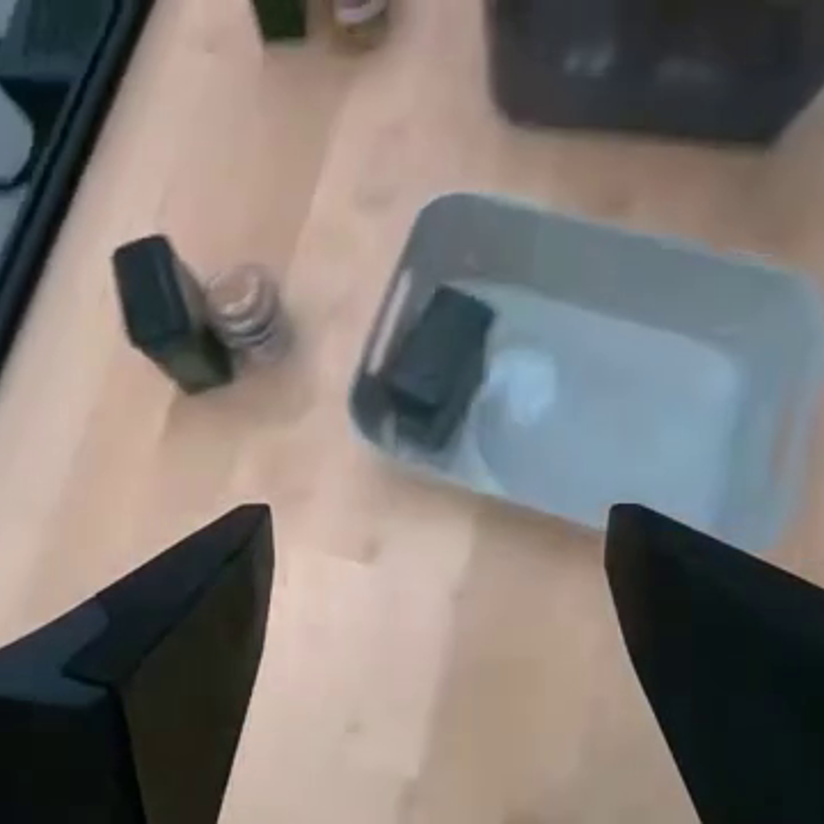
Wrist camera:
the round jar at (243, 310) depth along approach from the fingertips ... 28 cm
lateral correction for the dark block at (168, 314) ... Left
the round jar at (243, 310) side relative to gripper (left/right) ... Left
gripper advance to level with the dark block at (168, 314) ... 26 cm
